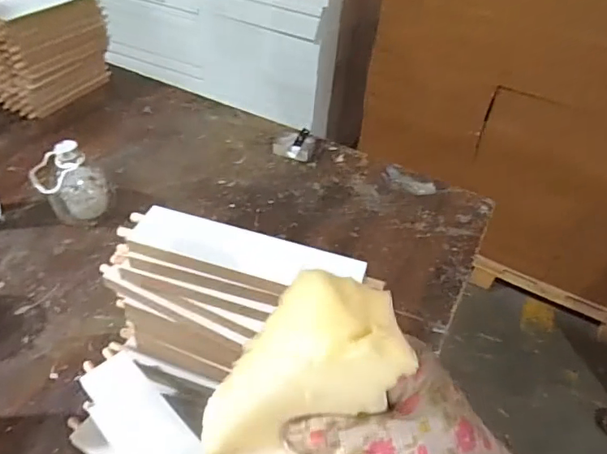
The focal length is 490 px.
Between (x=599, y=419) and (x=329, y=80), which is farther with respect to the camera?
(x=329, y=80)

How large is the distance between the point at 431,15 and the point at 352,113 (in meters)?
0.551

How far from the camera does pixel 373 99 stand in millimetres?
1575

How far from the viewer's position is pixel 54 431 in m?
0.521

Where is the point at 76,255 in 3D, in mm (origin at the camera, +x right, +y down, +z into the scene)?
(-324, 41, 703)

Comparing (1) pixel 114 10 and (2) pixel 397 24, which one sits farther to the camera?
(1) pixel 114 10

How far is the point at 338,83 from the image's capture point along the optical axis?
1833 mm

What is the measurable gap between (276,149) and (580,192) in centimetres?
117.9

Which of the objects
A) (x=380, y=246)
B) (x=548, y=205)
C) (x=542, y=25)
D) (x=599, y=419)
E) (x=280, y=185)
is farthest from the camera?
(x=548, y=205)

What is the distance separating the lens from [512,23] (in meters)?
1.277

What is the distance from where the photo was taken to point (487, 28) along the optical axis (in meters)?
1.320

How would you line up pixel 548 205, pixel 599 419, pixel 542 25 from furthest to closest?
pixel 548 205 → pixel 599 419 → pixel 542 25

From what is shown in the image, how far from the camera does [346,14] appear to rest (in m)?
1.675

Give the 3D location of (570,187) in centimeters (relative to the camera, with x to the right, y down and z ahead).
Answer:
(87.3, -12.9, 161.4)

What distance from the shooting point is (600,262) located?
5.389 feet

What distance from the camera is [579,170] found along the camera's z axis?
1.567m

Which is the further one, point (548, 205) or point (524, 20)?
point (548, 205)

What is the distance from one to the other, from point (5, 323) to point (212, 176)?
1.261 ft

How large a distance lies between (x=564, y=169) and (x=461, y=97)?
0.461 meters

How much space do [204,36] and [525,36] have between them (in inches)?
39.65

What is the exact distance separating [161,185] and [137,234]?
42.7cm

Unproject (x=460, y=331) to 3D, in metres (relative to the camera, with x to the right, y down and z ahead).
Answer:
(0.542, 0.360, 1.702)

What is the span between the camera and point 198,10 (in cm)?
164.8
